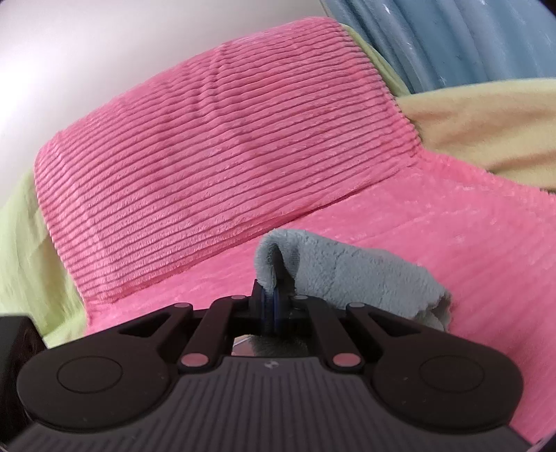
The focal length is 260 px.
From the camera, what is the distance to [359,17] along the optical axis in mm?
509

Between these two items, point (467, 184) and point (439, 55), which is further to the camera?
point (439, 55)

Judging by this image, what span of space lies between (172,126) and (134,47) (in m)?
0.410

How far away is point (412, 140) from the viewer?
18.72 inches

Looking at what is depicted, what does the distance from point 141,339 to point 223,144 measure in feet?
1.454

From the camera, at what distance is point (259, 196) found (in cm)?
47.1

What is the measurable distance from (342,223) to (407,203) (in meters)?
0.107

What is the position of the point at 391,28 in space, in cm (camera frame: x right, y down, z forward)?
(27.6, -46.5, 43.5)

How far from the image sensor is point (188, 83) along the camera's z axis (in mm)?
464

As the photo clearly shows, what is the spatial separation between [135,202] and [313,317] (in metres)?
0.475

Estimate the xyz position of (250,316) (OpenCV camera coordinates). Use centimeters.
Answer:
(-0.9, 3.3, 9.0)

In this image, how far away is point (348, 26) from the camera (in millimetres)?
484

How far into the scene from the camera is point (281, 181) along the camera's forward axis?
475 mm

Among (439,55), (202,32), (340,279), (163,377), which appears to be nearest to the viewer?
(163,377)

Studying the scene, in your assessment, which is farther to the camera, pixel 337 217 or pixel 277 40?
pixel 277 40

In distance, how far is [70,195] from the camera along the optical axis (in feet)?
1.434

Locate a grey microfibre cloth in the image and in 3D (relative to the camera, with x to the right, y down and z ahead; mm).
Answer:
[347,274], at (34, 23, 115)

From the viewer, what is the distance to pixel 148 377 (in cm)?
4.7
